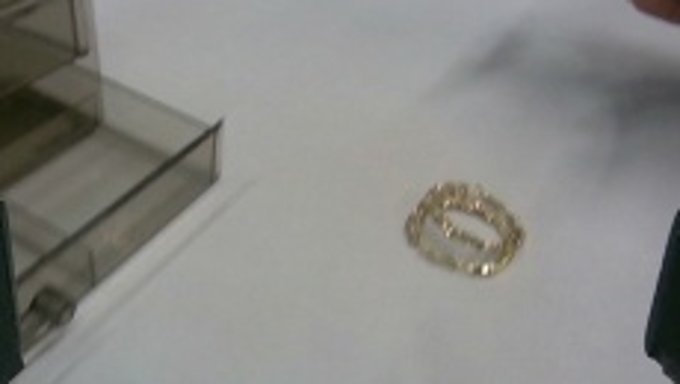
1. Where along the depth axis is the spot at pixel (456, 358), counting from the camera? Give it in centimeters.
22.6 centimeters
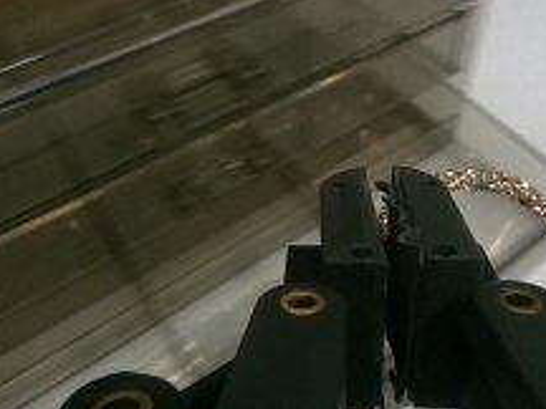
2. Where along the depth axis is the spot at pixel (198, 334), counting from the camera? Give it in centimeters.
19.8 centimeters
